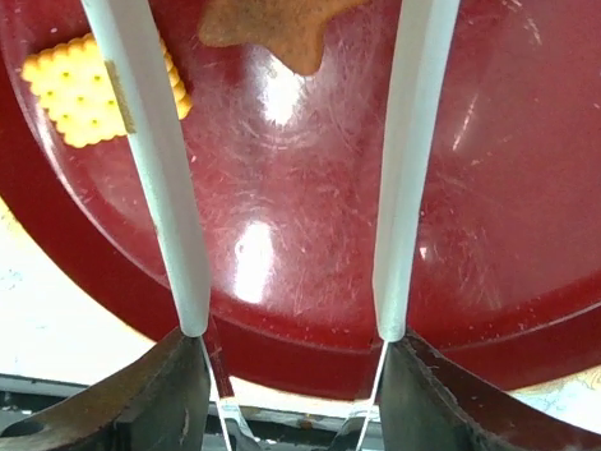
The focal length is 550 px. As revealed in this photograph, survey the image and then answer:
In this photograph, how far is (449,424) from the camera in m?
0.074

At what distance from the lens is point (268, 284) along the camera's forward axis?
24.6cm

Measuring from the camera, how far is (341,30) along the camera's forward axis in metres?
0.175

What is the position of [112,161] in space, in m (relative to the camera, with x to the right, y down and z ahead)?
(-0.069, -0.023, 0.205)

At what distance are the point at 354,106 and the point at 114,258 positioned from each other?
116 millimetres

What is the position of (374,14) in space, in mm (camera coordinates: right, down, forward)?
(23, -64, 172)

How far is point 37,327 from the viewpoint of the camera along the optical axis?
0.271 m

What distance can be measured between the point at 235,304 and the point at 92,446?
0.631 ft

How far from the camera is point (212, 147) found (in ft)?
0.661

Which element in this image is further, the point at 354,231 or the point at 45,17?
the point at 354,231

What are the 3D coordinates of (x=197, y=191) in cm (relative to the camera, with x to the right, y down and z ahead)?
(-4.0, -1.3, 21.3)

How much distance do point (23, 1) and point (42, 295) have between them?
0.139 meters

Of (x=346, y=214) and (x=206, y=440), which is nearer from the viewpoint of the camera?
(x=346, y=214)

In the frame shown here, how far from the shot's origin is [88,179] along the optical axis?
210 millimetres

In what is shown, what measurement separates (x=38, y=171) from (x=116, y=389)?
0.439ft

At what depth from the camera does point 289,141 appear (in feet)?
0.657

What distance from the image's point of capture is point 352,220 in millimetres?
223

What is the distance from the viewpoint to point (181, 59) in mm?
181

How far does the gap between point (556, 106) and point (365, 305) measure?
4.56 inches

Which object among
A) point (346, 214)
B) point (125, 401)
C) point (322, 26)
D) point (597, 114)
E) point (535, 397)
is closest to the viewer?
point (125, 401)

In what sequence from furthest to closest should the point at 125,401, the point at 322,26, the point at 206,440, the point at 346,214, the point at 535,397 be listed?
1. the point at 206,440
2. the point at 535,397
3. the point at 346,214
4. the point at 322,26
5. the point at 125,401

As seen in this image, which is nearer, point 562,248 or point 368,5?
point 368,5

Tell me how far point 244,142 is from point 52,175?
7.2cm
